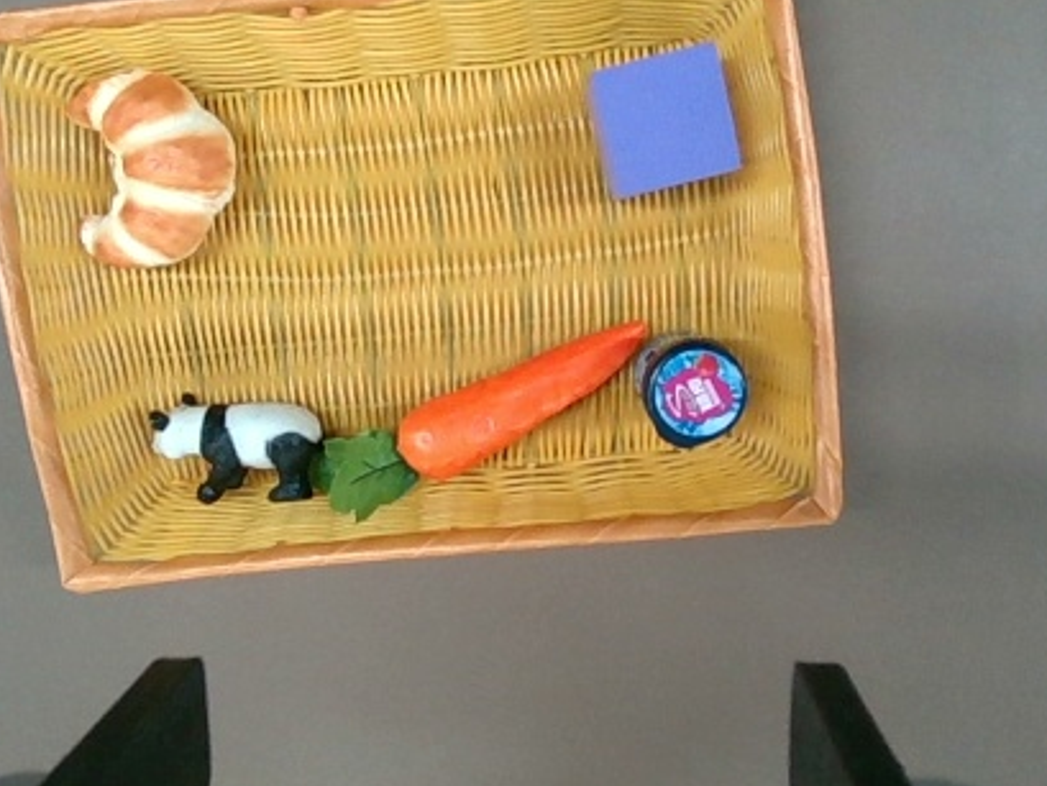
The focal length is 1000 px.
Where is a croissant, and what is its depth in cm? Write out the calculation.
Pixel: (170, 144)
Edge pixels: (145, 69), (164, 265)
Apparent size = √((164 − 145)² + (265 − 69)²) = 197 px
Actual size ≈ 9.7 cm
Distance = focal length × actual size ÷ apparent size = 1000 × 9.7 ÷ 197 = 49.2 cm
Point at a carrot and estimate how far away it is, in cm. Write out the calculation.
Pixel: (482, 418)
Edge pixels: (404, 457), (645, 337)
Apparent size = √((645 − 404)² + (457 − 337)²) = 269 px
Actual size ≈ 13.9 cm
Distance = focal length × actual size ÷ apparent size = 1000 × 13.9 ÷ 269 = 51.7 cm
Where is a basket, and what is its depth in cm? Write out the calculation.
Pixel: (418, 234)
Edge pixels: (3, 310), (823, 225)
Apparent size = √((823 − 3)² + (310 − 225)²) = 824 px
Actual size ≈ 39.8 cm
Distance = focal length × actual size ÷ apparent size = 1000 × 39.8 ÷ 824 = 48.3 cm
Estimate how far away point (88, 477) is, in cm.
51.0
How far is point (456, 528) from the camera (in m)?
0.500
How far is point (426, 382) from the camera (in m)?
0.542
